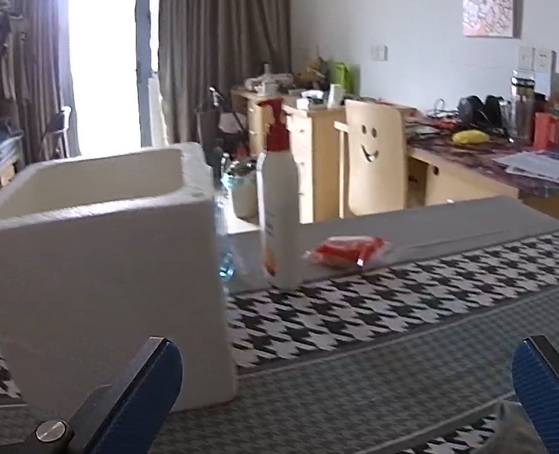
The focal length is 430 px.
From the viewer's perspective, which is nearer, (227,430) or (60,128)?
(227,430)

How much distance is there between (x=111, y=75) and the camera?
355.7 centimetres

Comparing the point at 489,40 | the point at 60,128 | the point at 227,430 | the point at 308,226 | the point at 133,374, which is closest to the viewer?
the point at 133,374

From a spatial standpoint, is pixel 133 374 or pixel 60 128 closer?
pixel 133 374

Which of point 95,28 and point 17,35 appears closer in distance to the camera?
point 17,35

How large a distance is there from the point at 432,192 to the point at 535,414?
1.109 metres

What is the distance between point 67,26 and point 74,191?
12.313ft

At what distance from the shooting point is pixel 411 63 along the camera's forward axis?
79.50 inches

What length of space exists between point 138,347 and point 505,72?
1.642m

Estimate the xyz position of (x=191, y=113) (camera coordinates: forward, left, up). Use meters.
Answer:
(3.696, 0.802, 0.996)

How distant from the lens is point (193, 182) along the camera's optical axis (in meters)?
0.284

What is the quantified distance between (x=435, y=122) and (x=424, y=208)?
910 millimetres

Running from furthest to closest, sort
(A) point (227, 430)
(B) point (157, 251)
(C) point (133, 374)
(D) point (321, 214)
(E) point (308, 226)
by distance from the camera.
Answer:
(D) point (321, 214) > (E) point (308, 226) > (A) point (227, 430) > (B) point (157, 251) > (C) point (133, 374)

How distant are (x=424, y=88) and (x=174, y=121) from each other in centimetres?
241.5

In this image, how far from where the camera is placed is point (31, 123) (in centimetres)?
321.4

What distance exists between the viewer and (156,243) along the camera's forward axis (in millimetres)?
248

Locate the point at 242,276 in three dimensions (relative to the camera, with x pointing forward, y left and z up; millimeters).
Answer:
(497, 43, -57)

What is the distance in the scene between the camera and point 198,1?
3.395 metres

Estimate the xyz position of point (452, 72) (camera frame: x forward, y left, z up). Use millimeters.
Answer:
(1728, -759, 702)

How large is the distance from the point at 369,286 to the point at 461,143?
2.911 ft

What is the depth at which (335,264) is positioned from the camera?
1.651ft

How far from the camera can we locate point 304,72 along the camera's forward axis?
9.826 ft

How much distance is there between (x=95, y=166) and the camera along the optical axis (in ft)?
1.225
